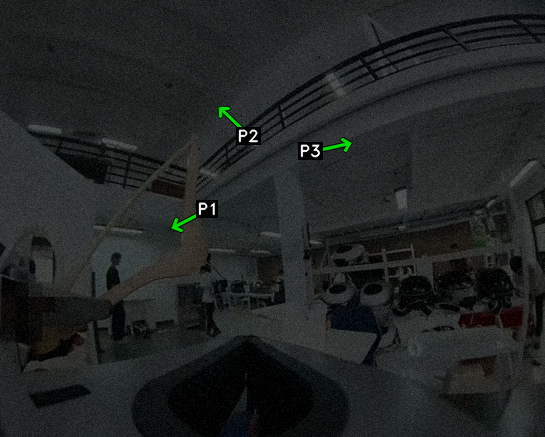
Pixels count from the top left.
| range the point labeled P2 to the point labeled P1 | 3.24 m. |
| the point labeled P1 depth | 4.44 m. |
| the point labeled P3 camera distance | 1.79 m. |
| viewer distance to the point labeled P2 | 3.60 m. |
